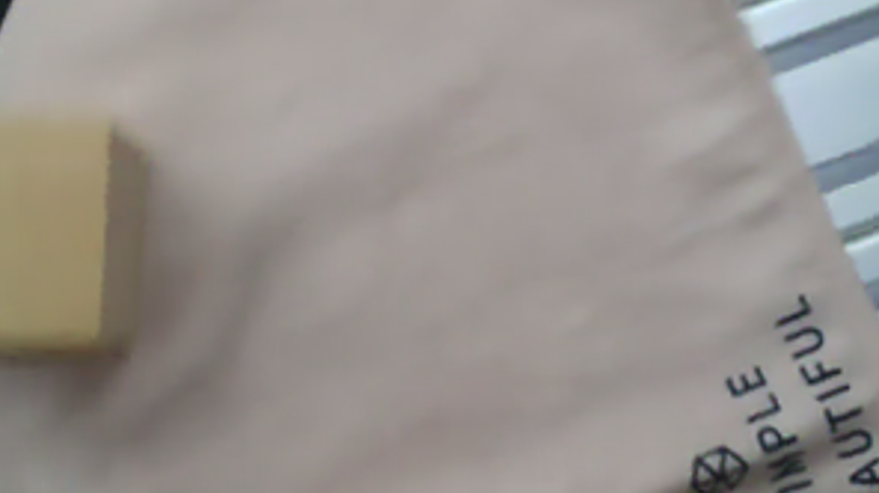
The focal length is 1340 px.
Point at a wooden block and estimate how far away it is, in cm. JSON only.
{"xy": [4, 194], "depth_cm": 35.3}
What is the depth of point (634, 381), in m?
0.41
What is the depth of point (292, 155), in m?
0.41
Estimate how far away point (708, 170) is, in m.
0.41
